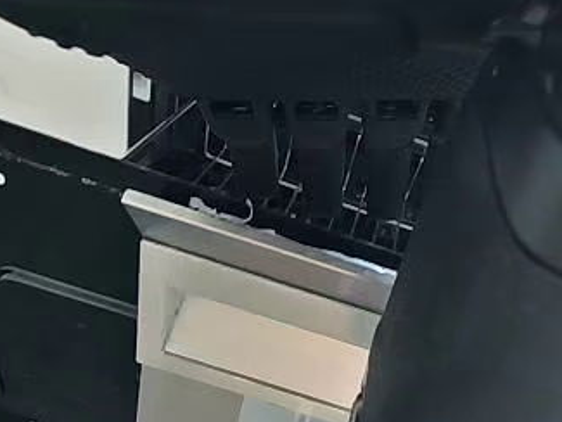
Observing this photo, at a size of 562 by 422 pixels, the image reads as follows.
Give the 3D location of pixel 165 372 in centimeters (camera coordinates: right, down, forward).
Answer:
(-4.9, 7.0, 24.1)

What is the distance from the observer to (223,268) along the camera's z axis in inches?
7.34

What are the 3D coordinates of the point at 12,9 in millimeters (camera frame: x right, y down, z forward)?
(-30, -23, 65)

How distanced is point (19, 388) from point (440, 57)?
31.0 centimetres

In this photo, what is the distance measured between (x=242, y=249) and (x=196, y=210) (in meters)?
0.020

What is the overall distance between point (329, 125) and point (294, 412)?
0.151 meters

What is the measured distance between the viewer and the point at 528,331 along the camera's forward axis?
0.184 feet

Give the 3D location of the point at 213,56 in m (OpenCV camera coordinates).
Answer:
(-0.008, -0.020, 0.069)

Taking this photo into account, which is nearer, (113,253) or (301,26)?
(301,26)

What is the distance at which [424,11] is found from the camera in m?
0.055

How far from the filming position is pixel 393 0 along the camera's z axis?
0.054m

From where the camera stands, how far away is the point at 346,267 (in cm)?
16.7

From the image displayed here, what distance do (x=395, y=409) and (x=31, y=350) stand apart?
253 mm

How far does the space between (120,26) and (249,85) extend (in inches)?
0.72

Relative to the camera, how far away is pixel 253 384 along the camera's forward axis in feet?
0.725

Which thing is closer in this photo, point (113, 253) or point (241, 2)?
point (241, 2)

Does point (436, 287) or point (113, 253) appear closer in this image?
point (436, 287)

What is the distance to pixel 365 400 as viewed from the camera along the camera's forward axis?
0.274 ft

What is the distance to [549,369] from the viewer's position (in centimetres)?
5.7

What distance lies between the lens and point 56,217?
0.743 feet
